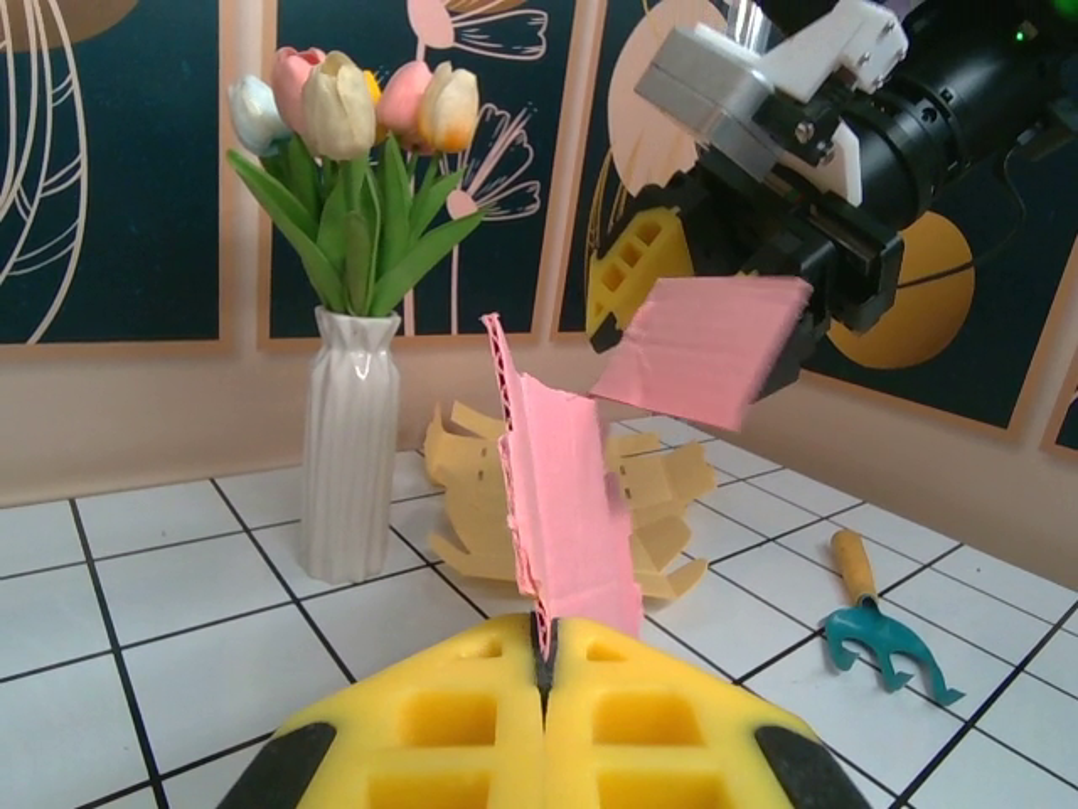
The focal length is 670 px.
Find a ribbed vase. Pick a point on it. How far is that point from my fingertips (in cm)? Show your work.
Where the fingertips would meet: pixel (545, 651), depth ≈ 9.4 cm
Ribbed vase: pixel (354, 396), depth ≈ 40.8 cm
Forward = object depth - fingertip depth = 40.8 - 9.4 = 31.4 cm
Right of the fingertips ≈ -11.2 cm
Down from the fingertips ≈ -4.1 cm
Total distance = sqrt(forward^2 + right^2 + down^2) = sqrt(31.4^2 + (-11.2)^2 + (-4.1)^2) = 33.6 cm
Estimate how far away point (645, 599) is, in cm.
48.4
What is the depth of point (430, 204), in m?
0.398
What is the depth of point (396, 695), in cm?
7.0
